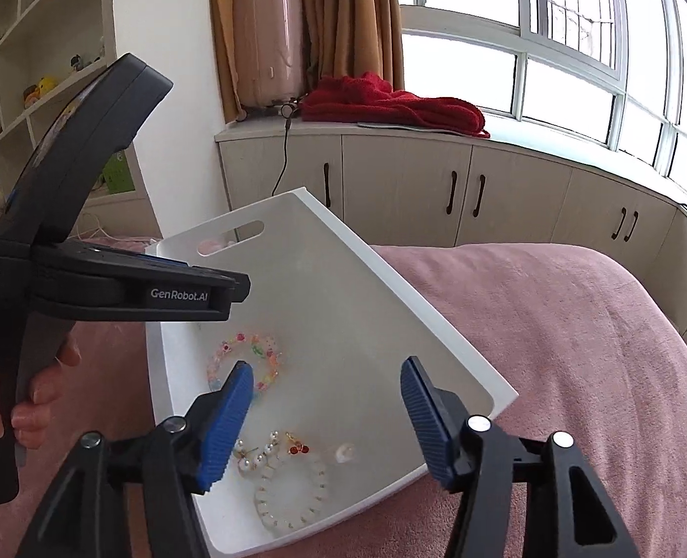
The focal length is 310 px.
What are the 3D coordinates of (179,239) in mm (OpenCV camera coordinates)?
(-172, -42, 285)

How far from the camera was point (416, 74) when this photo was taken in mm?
1090

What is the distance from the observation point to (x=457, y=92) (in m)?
1.125

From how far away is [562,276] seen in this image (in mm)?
325

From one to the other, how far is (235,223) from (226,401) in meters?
0.256

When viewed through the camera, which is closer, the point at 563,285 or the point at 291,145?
the point at 563,285

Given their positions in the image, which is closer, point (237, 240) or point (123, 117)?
point (123, 117)

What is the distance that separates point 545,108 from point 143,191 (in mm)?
1649

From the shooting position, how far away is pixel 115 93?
0.231 feet

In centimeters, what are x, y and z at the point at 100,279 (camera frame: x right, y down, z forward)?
(-7.7, 0.0, 7.4)

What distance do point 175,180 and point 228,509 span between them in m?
0.666

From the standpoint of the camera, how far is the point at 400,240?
3.035 ft

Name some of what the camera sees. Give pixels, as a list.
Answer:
- milky white bracelet [289, 506]

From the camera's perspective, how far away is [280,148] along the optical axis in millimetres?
766

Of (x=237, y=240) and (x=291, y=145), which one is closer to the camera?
(x=237, y=240)

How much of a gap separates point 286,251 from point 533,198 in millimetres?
793

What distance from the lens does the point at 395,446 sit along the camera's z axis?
21.1 cm

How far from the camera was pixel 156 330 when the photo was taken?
0.604ft
